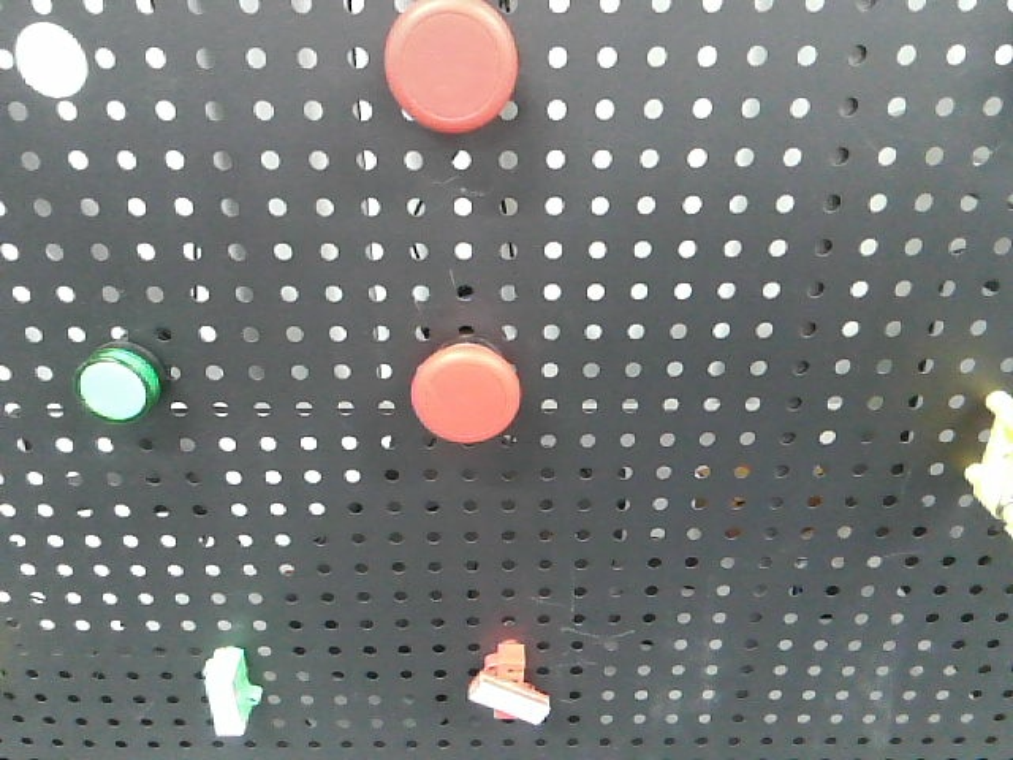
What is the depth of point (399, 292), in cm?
28.1
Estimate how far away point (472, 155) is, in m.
0.261
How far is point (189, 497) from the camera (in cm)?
32.0
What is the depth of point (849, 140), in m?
0.261
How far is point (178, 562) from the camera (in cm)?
33.6
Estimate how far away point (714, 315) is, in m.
0.285
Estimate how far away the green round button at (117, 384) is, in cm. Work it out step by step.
Opposite edges: (117, 345), (117, 423)
Real size ≈ 2.9 cm
Apparent size = 423 - 345 = 78 px
Focal length ≈ 780 px
Distance from the camera = focal length * real size / apparent size = 780 * 2.9 / 78 = 29.0 cm
